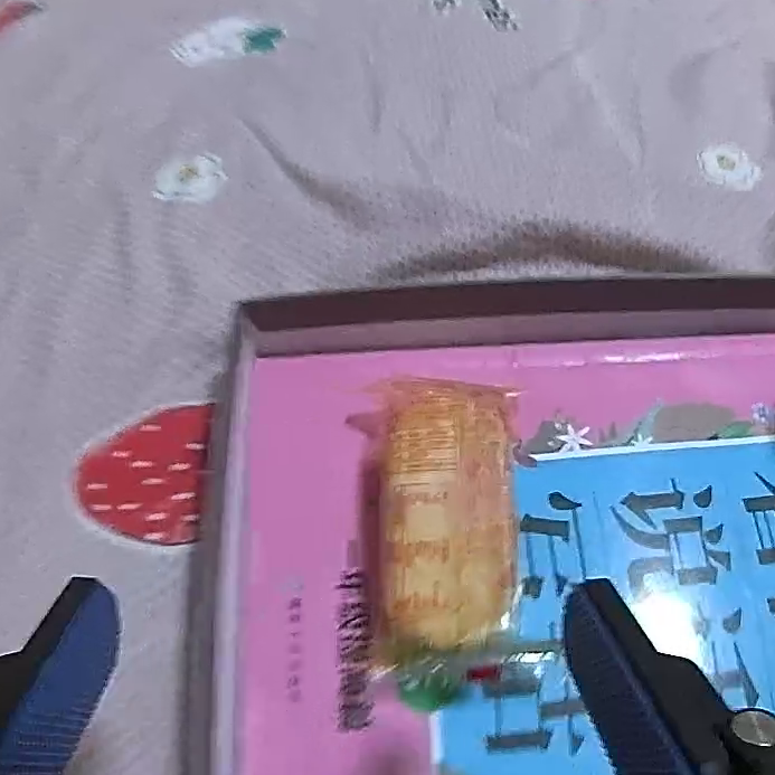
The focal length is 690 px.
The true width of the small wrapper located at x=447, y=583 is 1.6 in.
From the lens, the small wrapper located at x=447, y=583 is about 7.3 in away.
